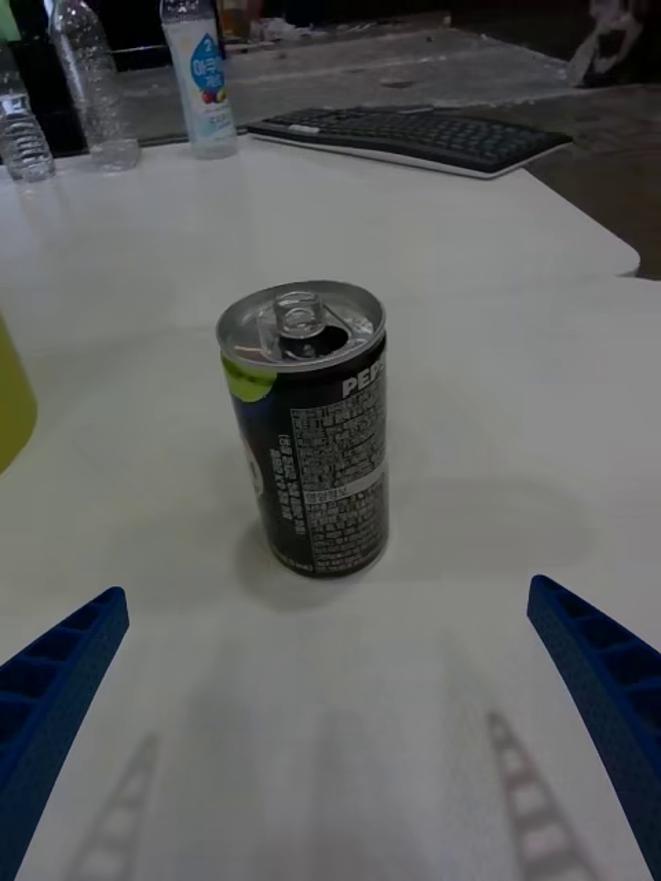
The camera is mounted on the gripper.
[request] Any idea how wide the can seen at (306, 383) is (metres)?
[reply] 0.047
